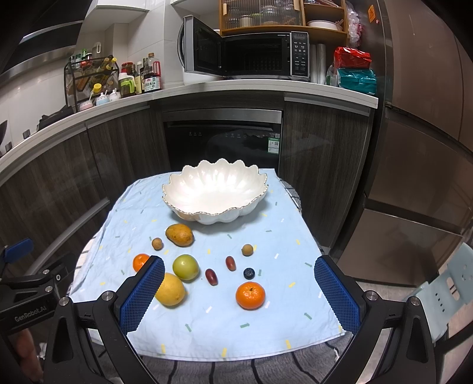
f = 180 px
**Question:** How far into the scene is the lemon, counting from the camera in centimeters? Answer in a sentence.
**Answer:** That's 25.0 centimetres.

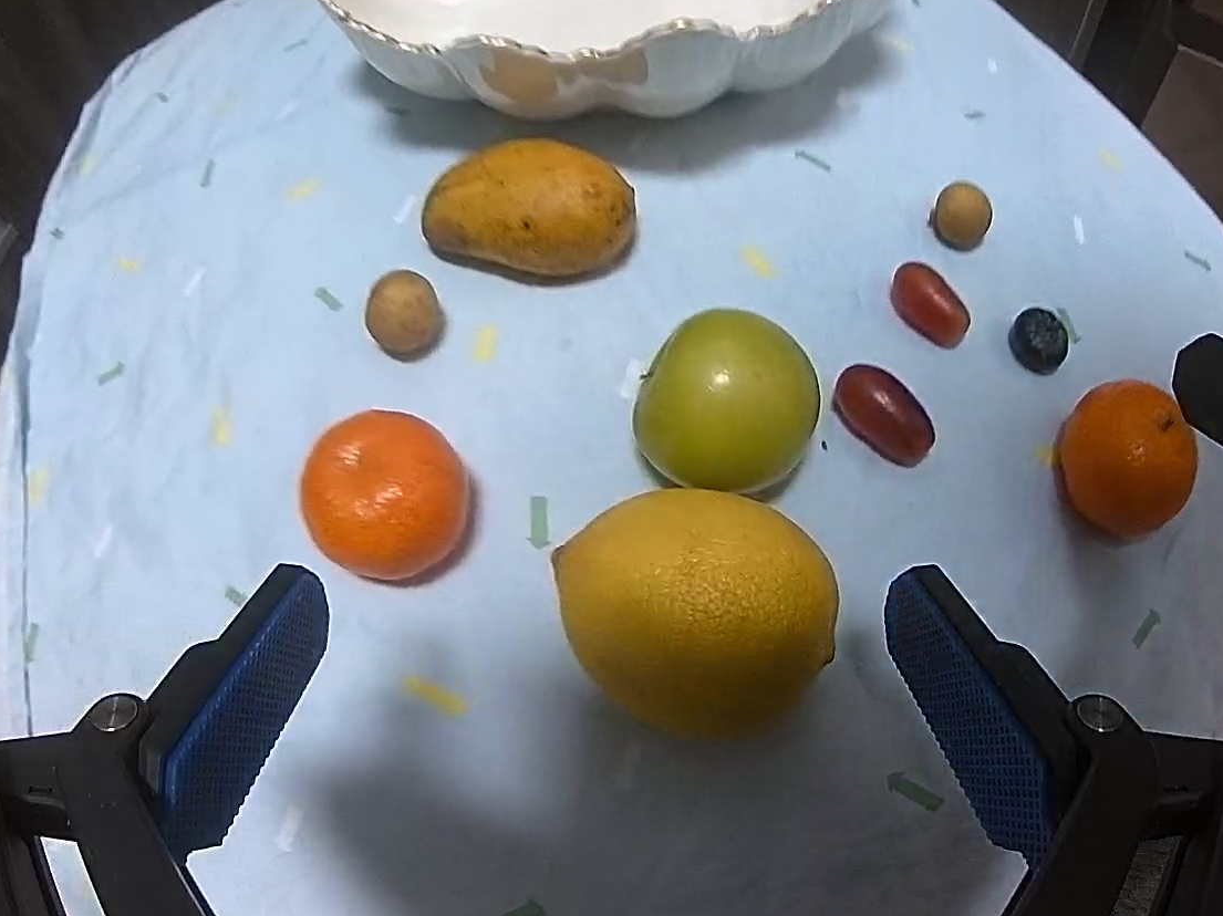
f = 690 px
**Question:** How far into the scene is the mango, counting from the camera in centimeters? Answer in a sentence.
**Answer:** That's 20.9 centimetres.

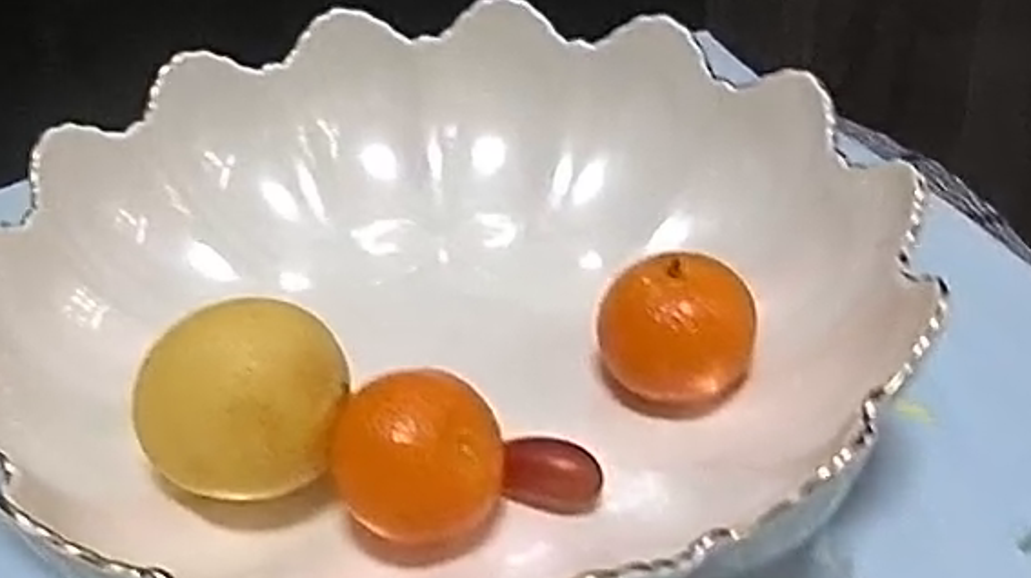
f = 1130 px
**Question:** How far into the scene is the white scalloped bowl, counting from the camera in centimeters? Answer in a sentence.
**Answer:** That's 39.9 centimetres.

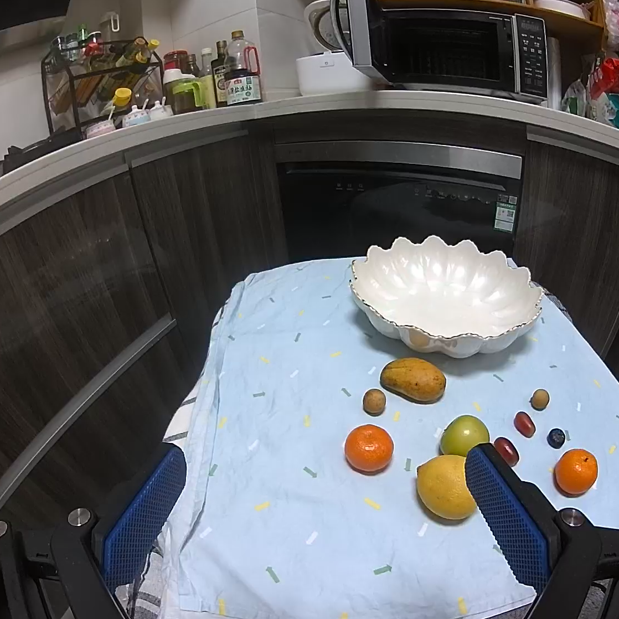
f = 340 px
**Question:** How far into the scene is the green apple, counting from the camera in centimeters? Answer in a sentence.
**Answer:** That's 28.6 centimetres.

